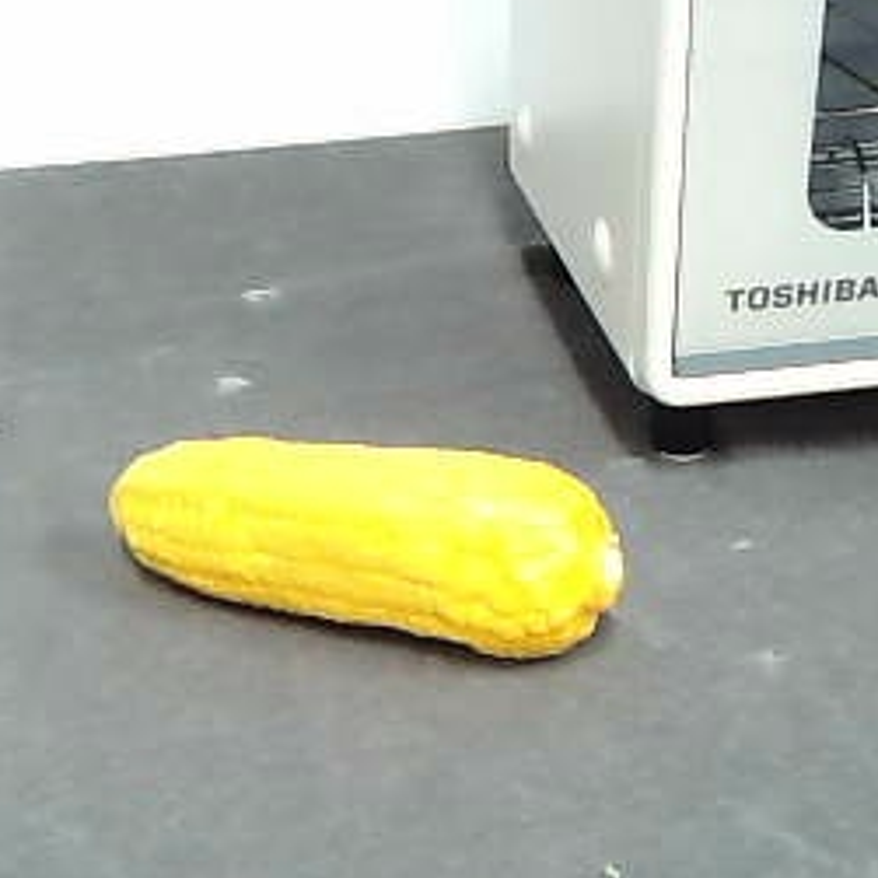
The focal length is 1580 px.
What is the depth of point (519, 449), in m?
0.463
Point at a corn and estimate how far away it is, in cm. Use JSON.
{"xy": [487, 550], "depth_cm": 35.1}
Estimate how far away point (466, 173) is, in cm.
67.9
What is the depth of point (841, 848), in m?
0.312
